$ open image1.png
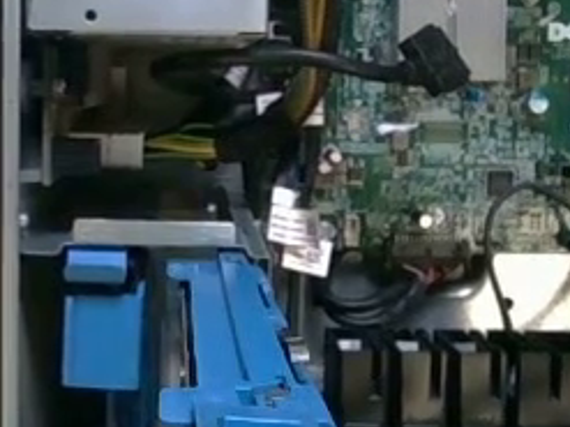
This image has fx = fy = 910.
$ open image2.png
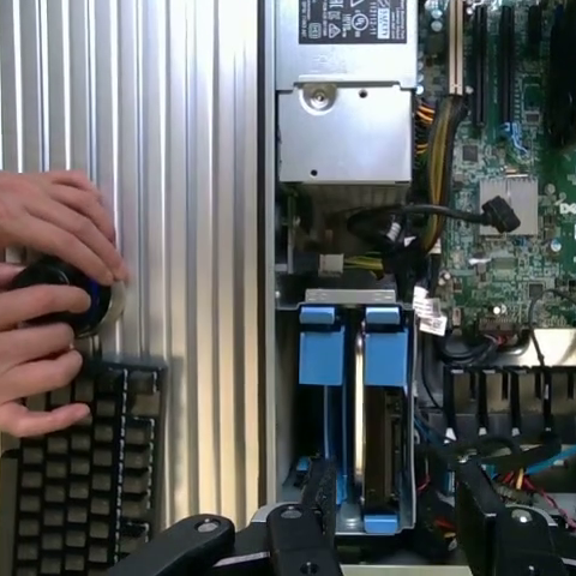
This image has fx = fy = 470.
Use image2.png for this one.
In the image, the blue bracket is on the right.
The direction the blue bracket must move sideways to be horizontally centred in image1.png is right.
